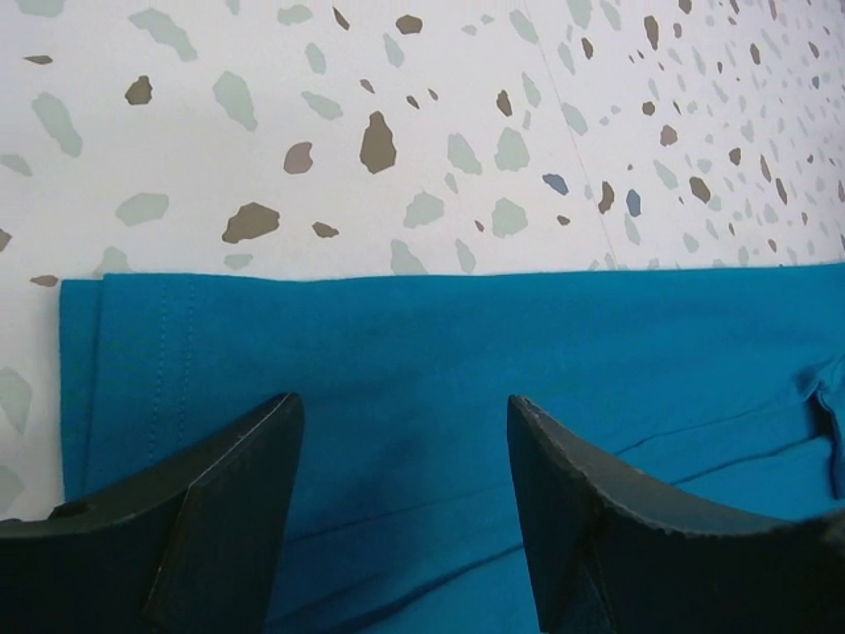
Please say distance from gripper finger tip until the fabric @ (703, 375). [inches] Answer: ~7.4 inches
